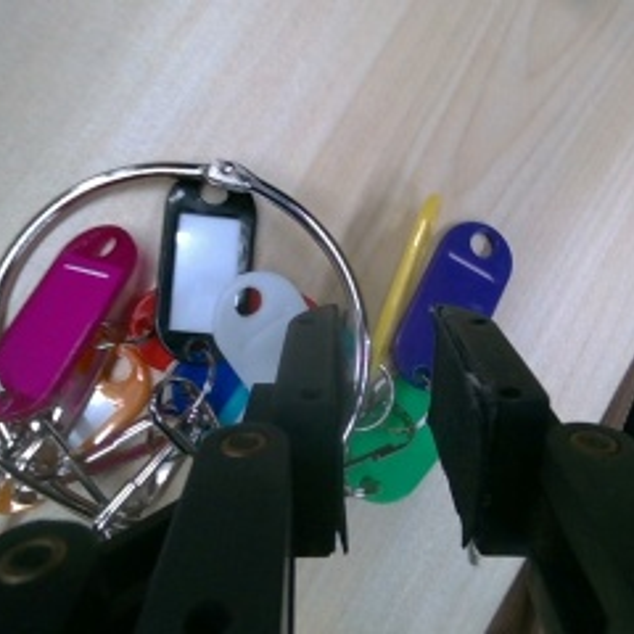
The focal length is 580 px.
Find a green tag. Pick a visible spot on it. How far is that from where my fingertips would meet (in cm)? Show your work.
Where the fingertips would meet: at (381, 355), depth ≈ 11.4 cm
Green tag: at (392, 455), depth ≈ 14.8 cm
Forward = object depth - fingertip depth = 14.8 - 11.4 = 3.4 cm
Right of the fingertips ≈ 0.6 cm
Down from the fingertips ≈ 2.8 cm
Total distance = √(forward² + right² + down²) = √(3.4² + 0.6² + 2.8²) = 4.4 cm
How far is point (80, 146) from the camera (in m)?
0.135
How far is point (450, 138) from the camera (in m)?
0.154
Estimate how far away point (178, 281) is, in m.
0.134
